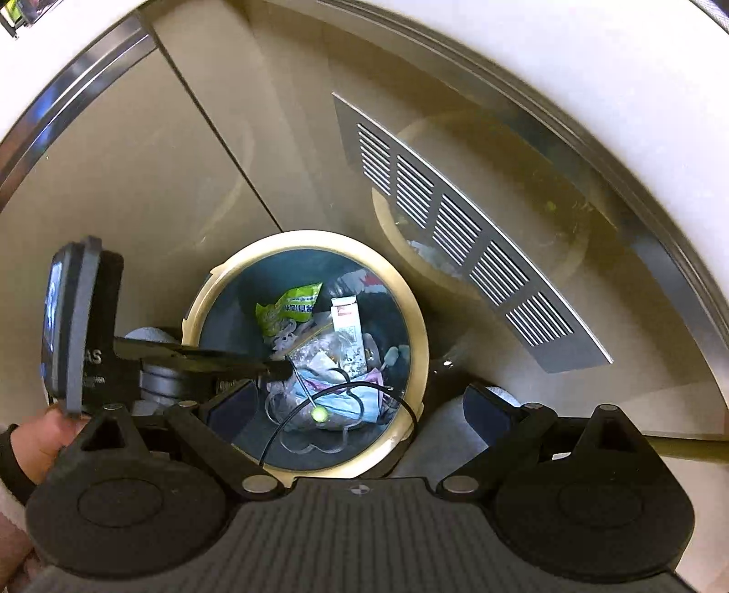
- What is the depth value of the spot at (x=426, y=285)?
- 33.2 centimeters
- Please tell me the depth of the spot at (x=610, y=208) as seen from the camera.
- 8.6 centimeters
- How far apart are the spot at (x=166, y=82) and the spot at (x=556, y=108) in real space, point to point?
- 27.4 centimeters
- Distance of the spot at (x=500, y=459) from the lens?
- 6.5 centimeters
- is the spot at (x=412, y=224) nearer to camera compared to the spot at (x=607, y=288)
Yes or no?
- no
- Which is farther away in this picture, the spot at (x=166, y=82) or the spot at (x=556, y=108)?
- the spot at (x=166, y=82)
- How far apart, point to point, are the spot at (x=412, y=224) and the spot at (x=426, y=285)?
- 9.2 centimeters
